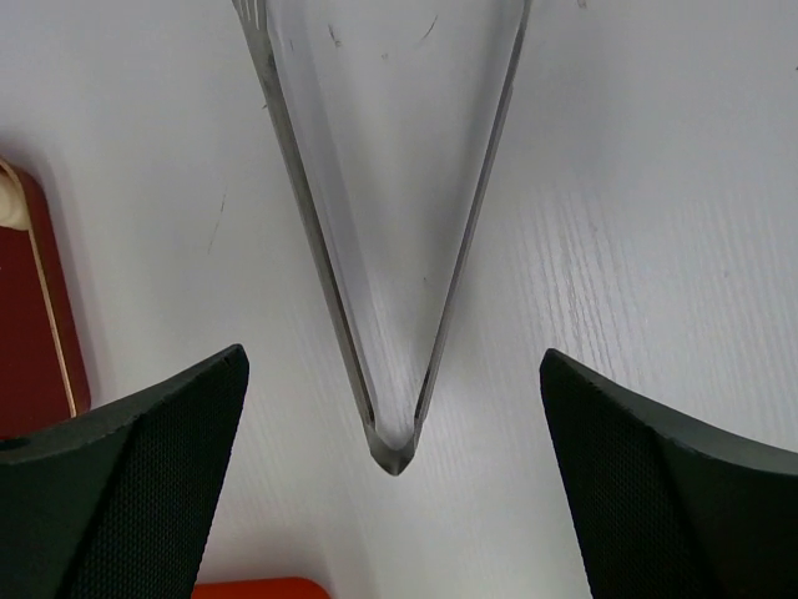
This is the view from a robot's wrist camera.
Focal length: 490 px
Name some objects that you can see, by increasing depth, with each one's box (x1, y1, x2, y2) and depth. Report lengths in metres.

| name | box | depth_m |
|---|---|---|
| metal tongs | [233, 0, 532, 475] | 0.258 |
| red object | [0, 158, 90, 439] | 0.278 |

